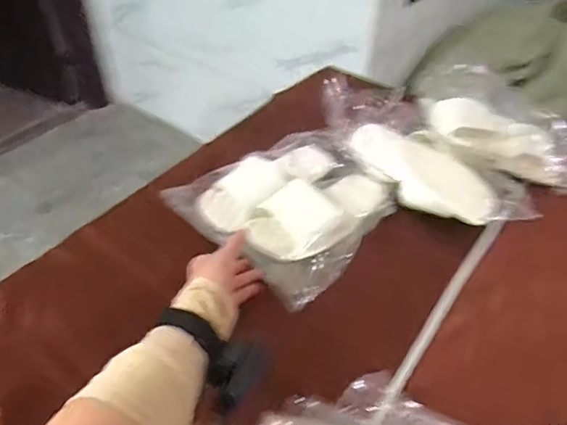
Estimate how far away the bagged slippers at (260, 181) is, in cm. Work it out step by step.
Edges: (168, 188), (305, 306)
Physical size ≈ 25.8 cm
Size in pixels = √((305 - 168)² + (306 - 188)²) = 181 px
Focal length ≈ 480 px
Depth = focal length × physical size / size in pixels = 480 × 25.8 / 181 = 68.4 cm
